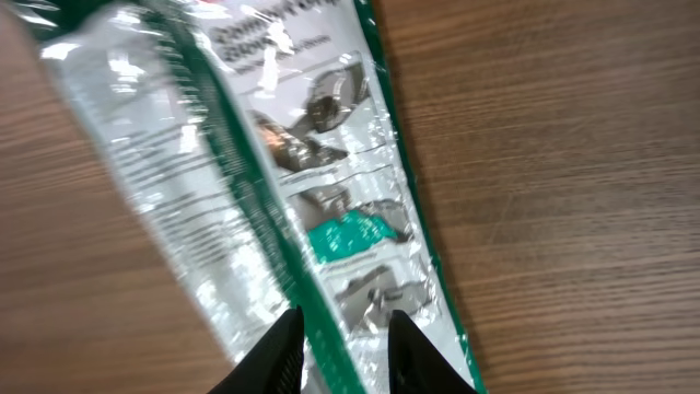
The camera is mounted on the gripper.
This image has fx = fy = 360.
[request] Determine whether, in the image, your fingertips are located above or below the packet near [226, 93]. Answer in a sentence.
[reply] The fingertips appear below the packet near [226, 93] in the image.
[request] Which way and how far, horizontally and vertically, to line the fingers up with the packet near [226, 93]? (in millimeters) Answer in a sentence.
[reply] In the wrist camera view, aligning the jaws with the packet near [226, 93] takes a move of 49 mm left and 49 mm up.
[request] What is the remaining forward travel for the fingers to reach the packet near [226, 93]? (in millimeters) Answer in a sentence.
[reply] The fingertips would come level with the packet near [226, 93] after a forward move of 77 mm.
